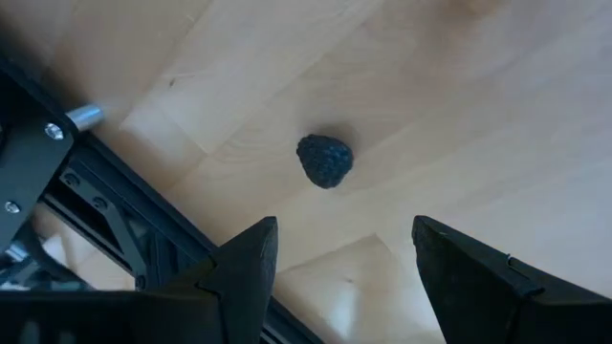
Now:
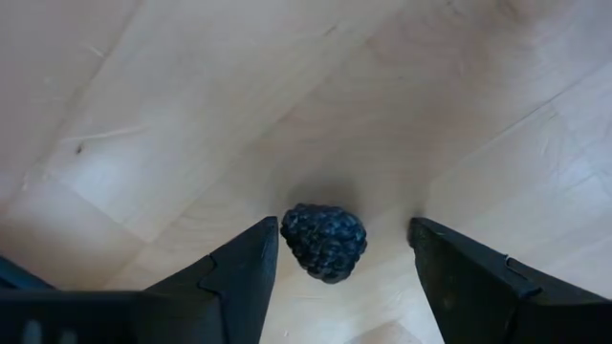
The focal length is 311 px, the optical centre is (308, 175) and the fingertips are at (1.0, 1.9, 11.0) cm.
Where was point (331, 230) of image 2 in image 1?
[328, 151]
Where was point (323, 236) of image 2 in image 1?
[322, 154]
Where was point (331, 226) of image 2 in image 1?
[328, 149]
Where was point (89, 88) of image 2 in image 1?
[183, 41]
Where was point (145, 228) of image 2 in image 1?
[207, 144]
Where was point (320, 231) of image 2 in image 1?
[321, 151]
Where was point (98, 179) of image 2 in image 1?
[181, 104]
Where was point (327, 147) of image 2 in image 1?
[334, 94]
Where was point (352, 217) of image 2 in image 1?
[344, 146]
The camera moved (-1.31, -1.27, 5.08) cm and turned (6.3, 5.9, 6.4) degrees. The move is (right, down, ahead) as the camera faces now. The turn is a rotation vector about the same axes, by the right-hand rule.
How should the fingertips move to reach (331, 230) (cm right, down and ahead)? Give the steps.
Same point in image 1: (328, 151)
Lens distortion: small
Without the rotation = (328, 151) rotated by (-6.3, -5.9, -6.4) degrees = (295, 185)
Shift in y = 185 - 230 = -45 px
Pixels from centre = 185 - 175 = 10 px
Depth = (focal length * move down - pixels from centre * move ahead) / shift = (311 * (-1.27) - 10 * 5.08) / (-45) = (-394.97 - 50.8) / (-45) = -445.77 / (-45) = 9.9 cm
Right of the camera = (x - centre x) * depth / focal length = (331 - 308) * 9.9 / 311 = 0.7 cm
Down from the camera = (y - centre y) * depth / focal length = (230 - 175) * 9.9 / 311 = 1.8 cm
Offset = (right, down, depth) - fingertips = (0.7, 1.8, 9.9) - (1.0, 1.9, 11.0) = (-0.3, -0.1, -1.1) cm
Between the fingers? yes
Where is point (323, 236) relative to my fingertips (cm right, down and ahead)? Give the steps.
Same point in image 1: (322, 154)
Lens distortion: small
Without the rotation = (322, 154) rotated by (-6.3, -5.9, -6.4) degrees = (289, 189)
Shift in y = 189 - 236 = -47 px
Pixels from centre = 189 - 175 = 14 px
Depth = (focal length * move down - pixels from centre * move ahead) / shift = (311 * (-1.27) - 14 * 5.08) / (-47) = (-394.97 - 71.12) / (-47) = -466.09 / (-47) = 9.9 cm
Right of the camera = (x - centre x) * depth / focal length = (323 - 308) * 9.9 / 311 = 0.5 cm
Down from the camera = (y - centre y) * depth / focal length = (236 - 175) * 9.9 / 311 = 1.9 cm
Offset = (right, down, depth) - fingertips = (0.5, 1.9, 9.9) - (1.0, 1.9, 11.0) = (-0.5, 0.0, -1.1) cm
Between the fingers? yes
